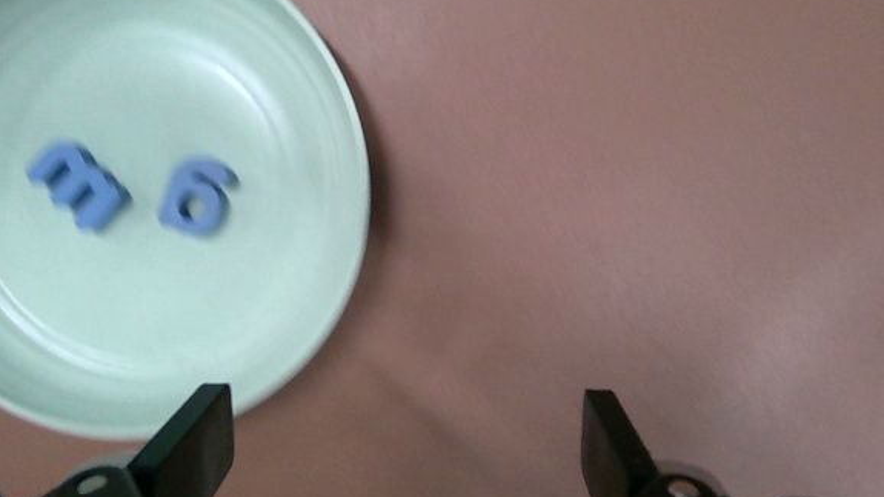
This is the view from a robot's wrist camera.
### pointing at the green plate located at (134, 65): required horizontal and vertical move
Answer in cm. No need to be exact.
12 cm to the left, 11 cm up.

### What's the forward offset of the green plate located at (134, 65) from the fingertips along the tool axis? Answer in cm. No need to be exact.
Approximately 10 cm.

